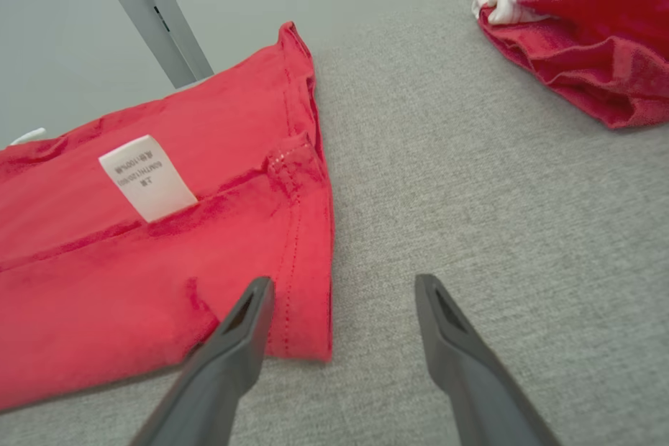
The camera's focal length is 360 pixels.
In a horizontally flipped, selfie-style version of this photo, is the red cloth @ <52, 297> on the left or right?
right
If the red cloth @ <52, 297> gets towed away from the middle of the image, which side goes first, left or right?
left
